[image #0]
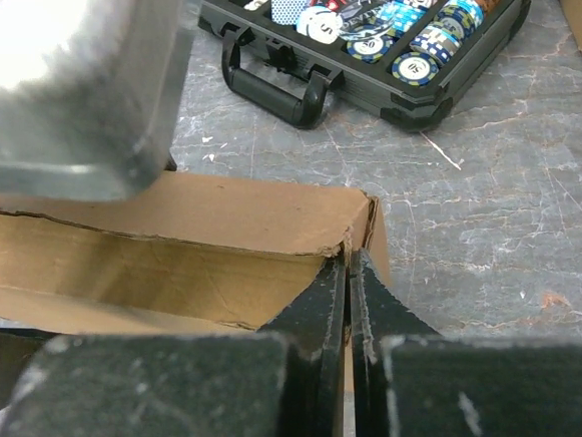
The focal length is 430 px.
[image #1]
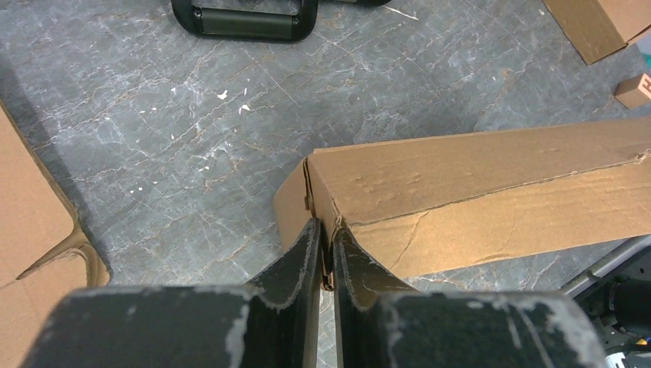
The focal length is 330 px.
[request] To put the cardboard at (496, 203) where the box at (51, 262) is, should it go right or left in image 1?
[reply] left
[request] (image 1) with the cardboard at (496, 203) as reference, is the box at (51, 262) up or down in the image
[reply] down
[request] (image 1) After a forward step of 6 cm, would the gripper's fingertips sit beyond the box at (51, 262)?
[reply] yes
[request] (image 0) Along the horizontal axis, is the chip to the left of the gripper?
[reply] no
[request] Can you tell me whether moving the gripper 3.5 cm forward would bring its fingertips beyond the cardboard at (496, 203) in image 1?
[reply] yes
